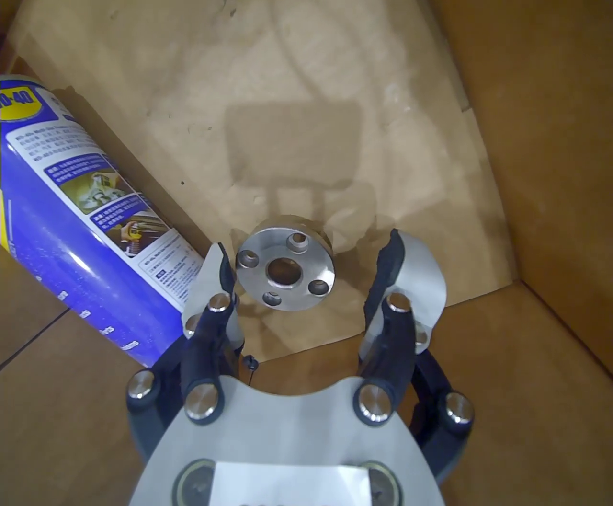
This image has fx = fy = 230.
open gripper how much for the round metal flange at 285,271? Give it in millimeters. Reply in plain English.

Width-wise, the round metal flange at 285,271 comes in at 48 mm.

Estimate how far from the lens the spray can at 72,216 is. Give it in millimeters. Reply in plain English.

The z-distance from the camera to the spray can at 72,216 is 92 mm.

